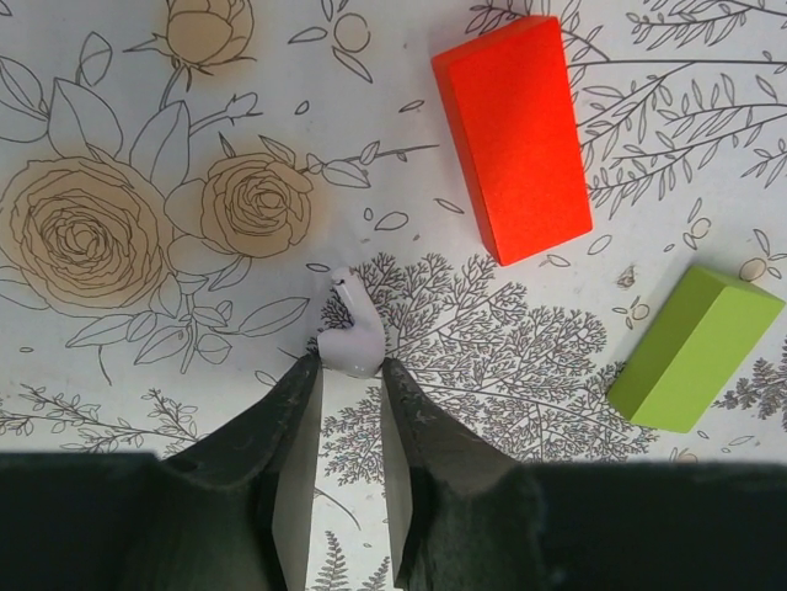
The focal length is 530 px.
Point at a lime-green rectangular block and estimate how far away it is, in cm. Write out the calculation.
Pixel: (717, 314)
Opposite edges: (644, 425), (740, 280)
Size in the image = √((740 − 644)² + (425 − 280)²) = 174 px
Actual size ≈ 5.1 cm
Distance from the camera = focal length × actual size ÷ size in the image = 530 × 5.1 ÷ 174 = 15.5 cm
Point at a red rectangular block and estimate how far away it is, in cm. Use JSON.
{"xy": [501, 74], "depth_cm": 10.9}
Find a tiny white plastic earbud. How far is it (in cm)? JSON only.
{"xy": [352, 347], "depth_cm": 14.6}
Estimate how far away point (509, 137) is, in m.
0.115
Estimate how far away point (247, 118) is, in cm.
11.8
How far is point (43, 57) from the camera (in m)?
0.107
